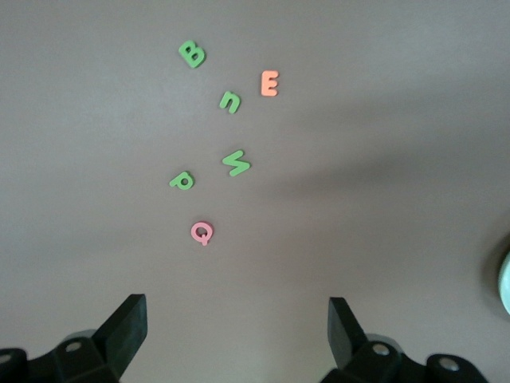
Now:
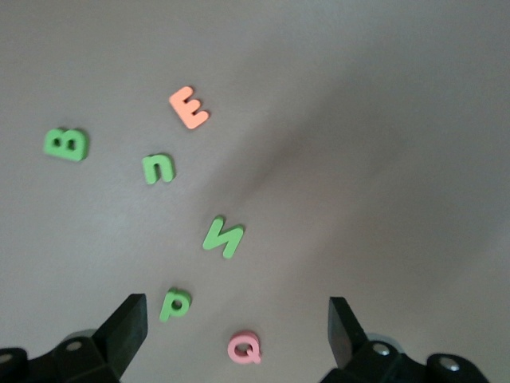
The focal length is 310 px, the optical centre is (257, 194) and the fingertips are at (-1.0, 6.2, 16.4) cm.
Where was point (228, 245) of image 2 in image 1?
[236, 169]
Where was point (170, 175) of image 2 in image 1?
[234, 110]
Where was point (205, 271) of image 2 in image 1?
[212, 174]
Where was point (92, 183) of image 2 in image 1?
[189, 84]
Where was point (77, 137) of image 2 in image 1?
[200, 54]
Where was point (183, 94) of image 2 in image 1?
[271, 74]
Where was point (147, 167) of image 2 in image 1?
[224, 97]
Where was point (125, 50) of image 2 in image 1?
[259, 29]
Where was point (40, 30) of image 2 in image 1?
out of view
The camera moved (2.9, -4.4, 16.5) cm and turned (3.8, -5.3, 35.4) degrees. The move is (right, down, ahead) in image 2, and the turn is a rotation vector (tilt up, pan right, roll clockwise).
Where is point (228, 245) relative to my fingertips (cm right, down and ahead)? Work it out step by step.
Match in image 1: (236, 169)
Lens distortion: small
With the camera's turn undone = (236, 169) rotated by (-3.8, 5.3, -35.4) degrees = (259, 197)
Parallax in y = 197 - 245 = -48 px
Pixels from centre = 197 - 194 = 3 px
Depth = (focal length * move down - pixels from centre * move ahead) / parallax = (310 * (-4.4) - 3 * 16.5) / (-48) = (-1364 - 49.5) / (-48) = -1413.5 / (-48) = 29.4 cm
Right of the camera = (x - centre x) * depth / focal length = (228 - 257) * 29.4 / 310 = -2.8 cm
Down from the camera = (y - centre y) * depth / focal length = (245 - 194) * 29.4 / 310 = 4.8 cm
Offset = (right, down, depth) - fingertips = (-2.8, 4.8, 29.4) - (-1.0, 6.2, 16.4) = (-1.8, -1.4, 13.0) cm
Between the fingers? no
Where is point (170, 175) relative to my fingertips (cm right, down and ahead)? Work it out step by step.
Match in image 1: (234, 110)
Lens distortion: small
With the camera's turn undone = (234, 110) rotated by (-3.8, 5.3, -35.4) degrees = (224, 151)
Parallax in x = 224 - 170 = 54 px
Pixels from centre = 224 - 257 = -33 px
Depth = (focal length * move right - pixels from centre * move ahead) / parallax = (310 * 2.9 - (-33) * 16.5) / 54 = (899 - (-544.5)) / 54 = 1443.5 / 54 = 26.7 cm
Right of the camera = (x - centre x) * depth / focal length = (170 - 257) * 26.7 / 310 = -7.5 cm
Down from the camera = (y - centre y) * depth / focal length = (175 - 194) * 26.7 / 310 = -1.6 cm
Offset = (right, down, depth) - fingertips = (-7.5, -1.6, 26.7) - (-1.0, 6.2, 16.4) = (-6.5, -7.8, 10.3) cm
Between the fingers? no
